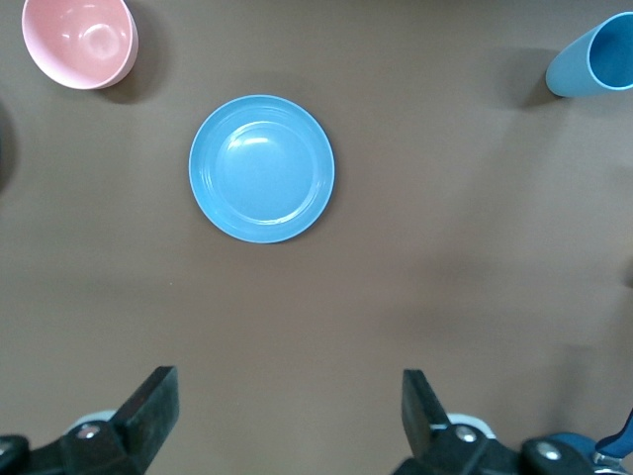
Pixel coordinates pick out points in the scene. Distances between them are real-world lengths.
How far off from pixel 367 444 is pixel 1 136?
28.42 inches

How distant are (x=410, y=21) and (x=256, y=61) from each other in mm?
213

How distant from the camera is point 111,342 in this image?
23.48 inches

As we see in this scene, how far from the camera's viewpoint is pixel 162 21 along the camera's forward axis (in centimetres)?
51.1

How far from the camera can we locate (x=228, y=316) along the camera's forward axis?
58.4cm

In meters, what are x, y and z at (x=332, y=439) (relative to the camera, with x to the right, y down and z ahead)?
(0.022, 0.326, 0.618)

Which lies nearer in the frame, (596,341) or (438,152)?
(438,152)

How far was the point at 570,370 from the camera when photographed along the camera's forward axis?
0.59 meters

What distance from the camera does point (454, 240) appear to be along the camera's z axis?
1.822 feet

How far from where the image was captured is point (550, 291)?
0.56 metres

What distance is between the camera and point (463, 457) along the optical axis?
0.10 m

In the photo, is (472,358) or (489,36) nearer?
(489,36)

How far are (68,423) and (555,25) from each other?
0.94 meters

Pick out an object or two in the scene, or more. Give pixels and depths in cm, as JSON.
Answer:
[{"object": "blue plate", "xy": [262, 168], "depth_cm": 53.9}]

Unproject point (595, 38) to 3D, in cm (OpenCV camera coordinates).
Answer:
(33.3, -24.2, 45.7)

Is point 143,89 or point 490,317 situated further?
point 490,317

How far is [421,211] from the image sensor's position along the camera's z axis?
0.55 metres

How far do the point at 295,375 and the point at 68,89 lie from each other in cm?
53.0
